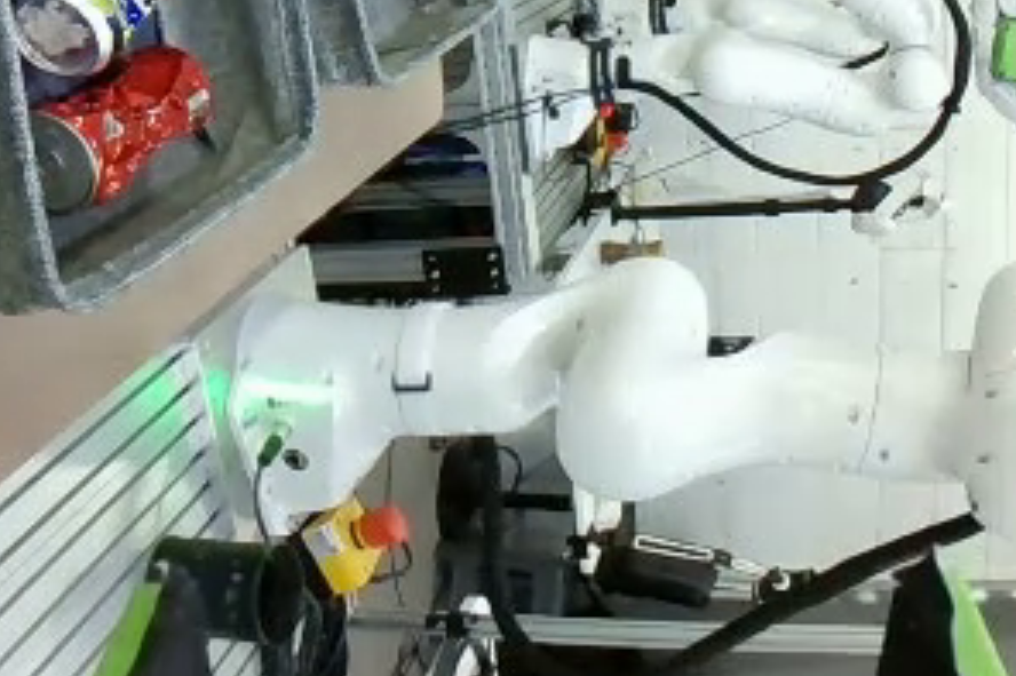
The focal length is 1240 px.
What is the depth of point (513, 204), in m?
2.155
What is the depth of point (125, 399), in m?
0.910
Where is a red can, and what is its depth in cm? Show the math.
Pixel: (108, 125)
Edges: (94, 83), (142, 170)
Apparent size = √((142 - 94)² + (170 - 83)²) = 99 px
True size ≈ 4.8 cm
Distance = focal length · true size / apparent size = 1240 · 4.8 / 99 = 60.1 cm
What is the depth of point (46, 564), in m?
0.802
